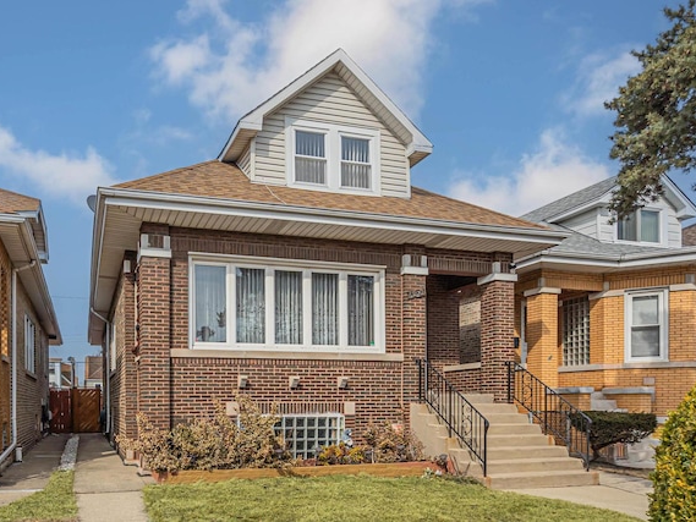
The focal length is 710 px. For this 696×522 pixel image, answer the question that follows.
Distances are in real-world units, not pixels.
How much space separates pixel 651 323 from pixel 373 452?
8.27 meters

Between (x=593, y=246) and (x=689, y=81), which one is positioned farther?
(x=593, y=246)

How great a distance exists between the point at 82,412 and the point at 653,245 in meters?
20.4

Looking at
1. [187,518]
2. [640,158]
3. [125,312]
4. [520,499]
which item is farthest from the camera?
[125,312]

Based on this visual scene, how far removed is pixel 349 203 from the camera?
12.9 metres

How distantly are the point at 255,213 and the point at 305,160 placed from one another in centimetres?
263

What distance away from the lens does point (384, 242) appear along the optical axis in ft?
43.3

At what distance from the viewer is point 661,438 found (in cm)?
648

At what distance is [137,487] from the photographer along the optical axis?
9909 mm

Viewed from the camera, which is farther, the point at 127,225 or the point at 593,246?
the point at 593,246

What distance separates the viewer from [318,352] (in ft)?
41.3

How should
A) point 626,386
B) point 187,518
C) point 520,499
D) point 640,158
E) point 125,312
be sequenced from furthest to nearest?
point 626,386
point 125,312
point 640,158
point 520,499
point 187,518

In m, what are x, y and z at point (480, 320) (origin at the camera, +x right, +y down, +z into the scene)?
(2.88, 1.31, 15.60)

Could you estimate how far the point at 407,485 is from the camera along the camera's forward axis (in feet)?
33.0

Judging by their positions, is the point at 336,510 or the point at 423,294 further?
the point at 423,294

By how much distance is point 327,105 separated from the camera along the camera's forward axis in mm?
13956

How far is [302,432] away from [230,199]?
427 cm

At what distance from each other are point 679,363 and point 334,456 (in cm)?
879

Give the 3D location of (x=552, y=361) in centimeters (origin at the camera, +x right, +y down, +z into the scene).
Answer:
(482, 237, 1689)

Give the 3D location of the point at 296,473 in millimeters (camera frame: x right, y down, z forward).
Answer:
(-769, 3184, 10636)

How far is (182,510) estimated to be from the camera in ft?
26.9

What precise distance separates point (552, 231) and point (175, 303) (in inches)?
279

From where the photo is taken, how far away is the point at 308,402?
12373 millimetres
